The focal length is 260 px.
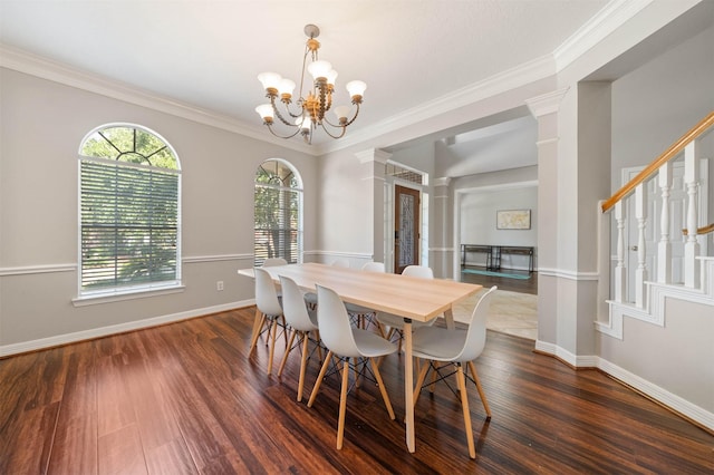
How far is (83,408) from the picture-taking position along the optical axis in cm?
169

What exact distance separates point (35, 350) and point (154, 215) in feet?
5.29

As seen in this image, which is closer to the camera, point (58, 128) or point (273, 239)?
point (58, 128)

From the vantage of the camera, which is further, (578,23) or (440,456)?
(578,23)

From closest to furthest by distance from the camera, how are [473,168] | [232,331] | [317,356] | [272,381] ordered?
[272,381]
[317,356]
[232,331]
[473,168]

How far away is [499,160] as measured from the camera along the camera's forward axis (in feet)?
16.2

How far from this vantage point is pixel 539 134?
253 cm

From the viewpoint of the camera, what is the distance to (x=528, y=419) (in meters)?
1.58

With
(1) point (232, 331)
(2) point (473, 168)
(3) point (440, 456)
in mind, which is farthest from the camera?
(2) point (473, 168)

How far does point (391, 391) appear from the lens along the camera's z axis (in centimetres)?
187

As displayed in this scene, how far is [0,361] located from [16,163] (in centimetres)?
176

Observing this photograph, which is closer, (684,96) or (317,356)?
(317,356)

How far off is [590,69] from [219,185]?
4.14 m

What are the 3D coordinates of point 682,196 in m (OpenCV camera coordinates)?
(3.77, -0.47, 3.04)

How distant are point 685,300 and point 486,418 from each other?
1.45m

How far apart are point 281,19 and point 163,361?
9.72 ft

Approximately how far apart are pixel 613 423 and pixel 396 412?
4.14ft

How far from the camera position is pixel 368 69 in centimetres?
257

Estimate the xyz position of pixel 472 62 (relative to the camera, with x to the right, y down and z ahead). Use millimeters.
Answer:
(1085, -1640, 2467)

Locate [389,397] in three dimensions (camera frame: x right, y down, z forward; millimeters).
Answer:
(227, 1103, 1810)

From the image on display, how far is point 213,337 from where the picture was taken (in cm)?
283

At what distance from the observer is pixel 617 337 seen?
2033 mm

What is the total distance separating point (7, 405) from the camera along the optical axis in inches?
67.1
